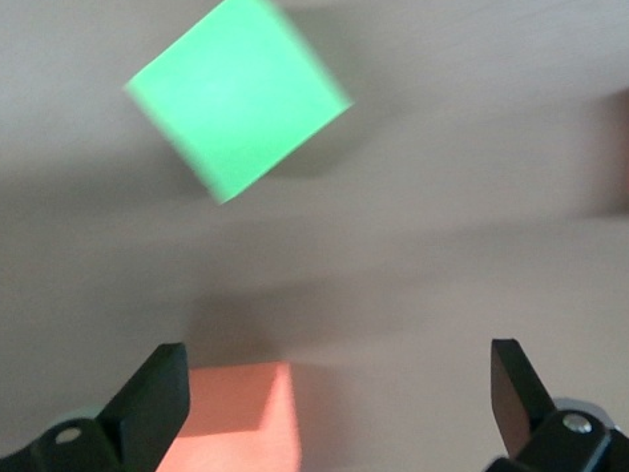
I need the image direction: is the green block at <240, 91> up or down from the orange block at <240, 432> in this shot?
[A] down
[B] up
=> B
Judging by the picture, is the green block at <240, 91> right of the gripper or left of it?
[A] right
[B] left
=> B
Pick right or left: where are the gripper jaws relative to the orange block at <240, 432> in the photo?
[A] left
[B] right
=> B
